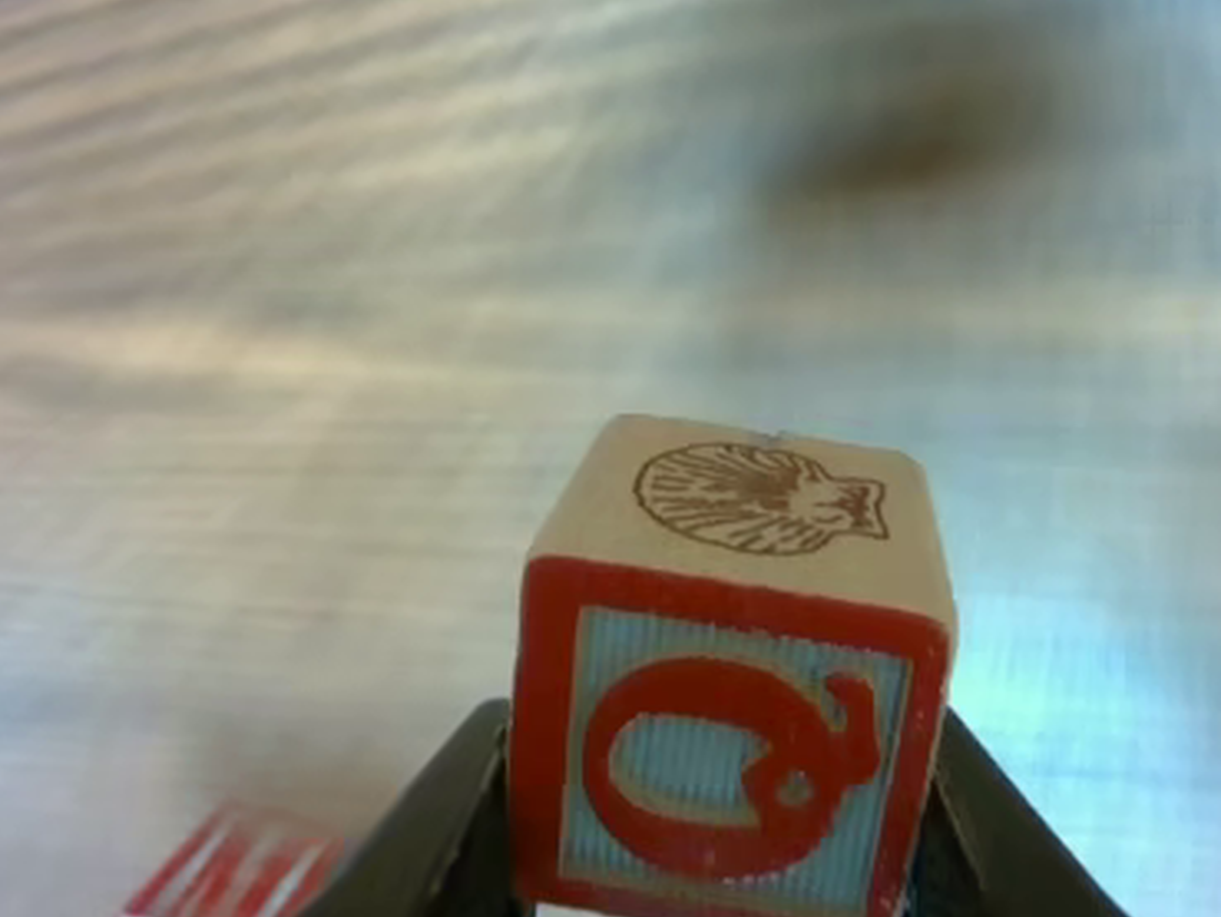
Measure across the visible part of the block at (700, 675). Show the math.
Physical span ≈ 2.9 cm
Opposite edges: (519, 645), (940, 715)
Span in pixels = √((940 − 519)² + (715 − 645)²) = 427 px
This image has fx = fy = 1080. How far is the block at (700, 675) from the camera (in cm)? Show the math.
Depth = focal length × physical span ÷ span in pixels = 1080 × 2.9 ÷ 427 = 7.3 cm
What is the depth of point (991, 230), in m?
0.143
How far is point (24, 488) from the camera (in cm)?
19.4
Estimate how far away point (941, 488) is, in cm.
15.6
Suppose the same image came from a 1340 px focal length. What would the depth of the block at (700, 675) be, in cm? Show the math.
Depth = focal length × physical span ÷ span in pixels = 1340 × 2.9 ÷ 427 = 9.1 cm
